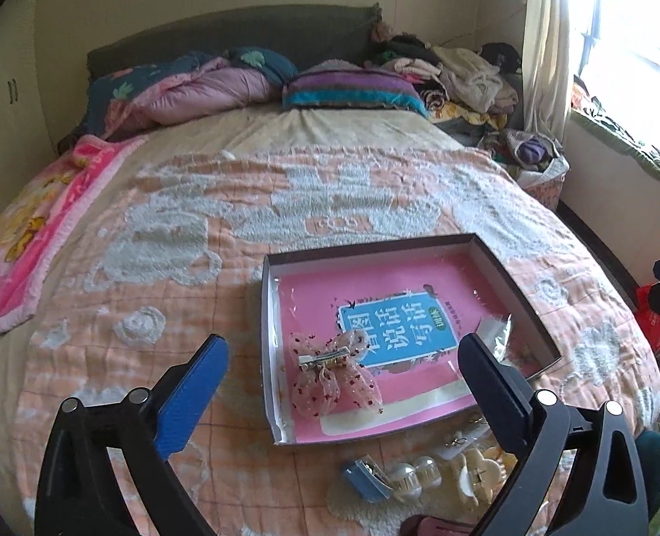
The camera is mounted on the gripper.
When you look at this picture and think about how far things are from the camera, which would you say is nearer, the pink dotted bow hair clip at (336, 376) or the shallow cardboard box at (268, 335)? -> pink dotted bow hair clip
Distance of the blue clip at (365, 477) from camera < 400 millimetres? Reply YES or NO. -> YES
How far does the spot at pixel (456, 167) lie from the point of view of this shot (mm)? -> 638
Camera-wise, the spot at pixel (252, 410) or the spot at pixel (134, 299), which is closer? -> spot at pixel (252, 410)
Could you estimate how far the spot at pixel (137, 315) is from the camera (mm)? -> 304
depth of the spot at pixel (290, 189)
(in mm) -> 519
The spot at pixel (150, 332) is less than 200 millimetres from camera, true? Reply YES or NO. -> NO
